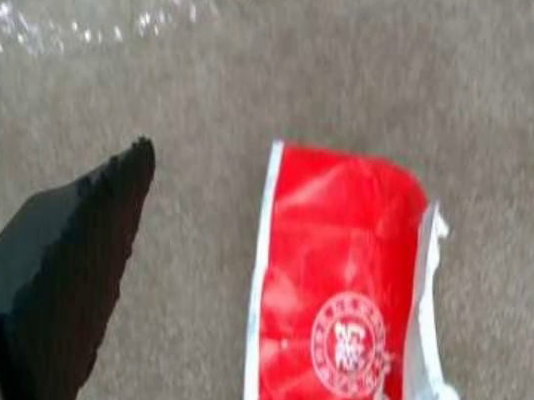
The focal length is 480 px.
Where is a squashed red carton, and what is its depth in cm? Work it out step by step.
Pixel: (338, 315)
Endpoints: (249, 305), (432, 309)
Size in pixels = sqrt((432 - 249)**2 + (309 - 305)**2) = 183 px
Real size ~ 9.5 cm
Depth = focal length * real size / size in pixels = 480 * 9.5 / 183 = 24.9 cm
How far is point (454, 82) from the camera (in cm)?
34.6
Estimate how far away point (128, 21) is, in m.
0.329
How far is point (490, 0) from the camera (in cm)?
38.7
